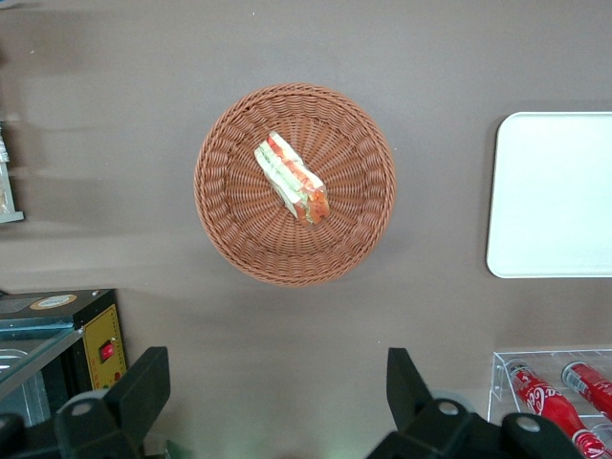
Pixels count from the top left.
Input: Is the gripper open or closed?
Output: Open
Input: camera-to-red button near (103, 350) minus camera-to-sandwich near (292, 180)?
Output: 89 mm
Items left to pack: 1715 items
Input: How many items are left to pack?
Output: There are 1715 items left to pack.
Input: Under 1000 mm from the camera, the spot at pixel (507, 388)?
Output: Yes
Input: Please compute the straight-line distance between the cream tray near (554, 195) and the spot at pixel (382, 172).
Output: 294 mm
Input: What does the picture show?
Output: A gray surface seen from above with a wrapped sandwich in a wicker basket, a white tray, red bottles in a clear bin, a black and yellow machine, and black gripper fingers at the bottom.
Input: Measure how far the round reddish-brown wicker basket near (224, 206) and the red button near (103, 350) are from each other.
Output: 290 mm
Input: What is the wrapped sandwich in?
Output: A round wicker basket
